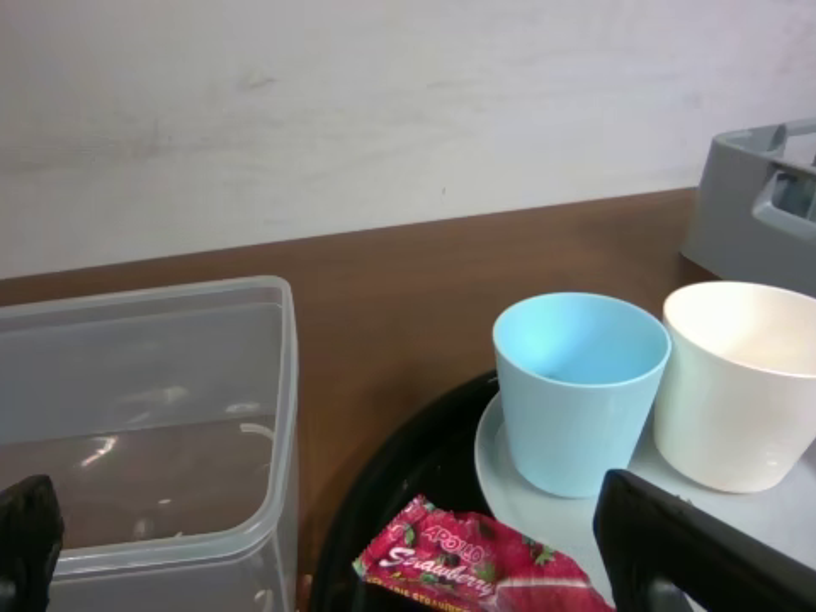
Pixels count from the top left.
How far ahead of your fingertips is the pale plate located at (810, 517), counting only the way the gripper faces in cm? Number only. 11.7
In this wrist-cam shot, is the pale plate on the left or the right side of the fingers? right
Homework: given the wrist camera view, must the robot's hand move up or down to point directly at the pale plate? down
